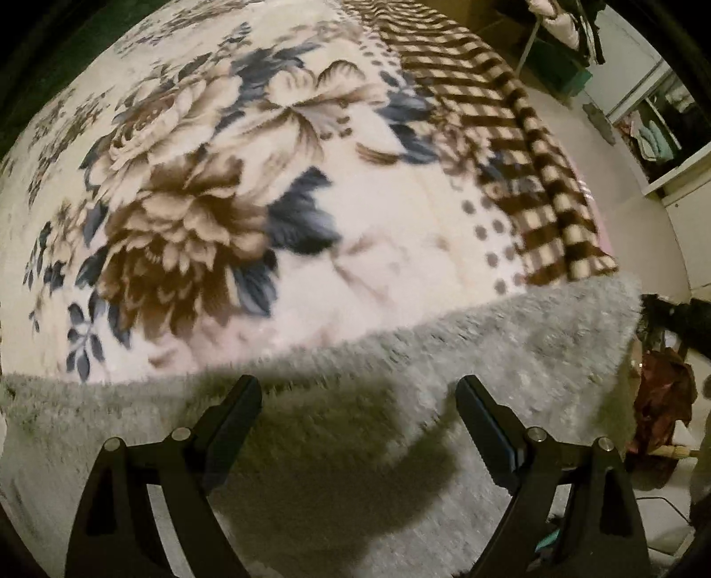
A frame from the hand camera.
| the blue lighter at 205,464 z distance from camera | No blue lighter in this image. |
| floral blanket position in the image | 213,186 |
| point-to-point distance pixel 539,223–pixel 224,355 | 0.252m. |
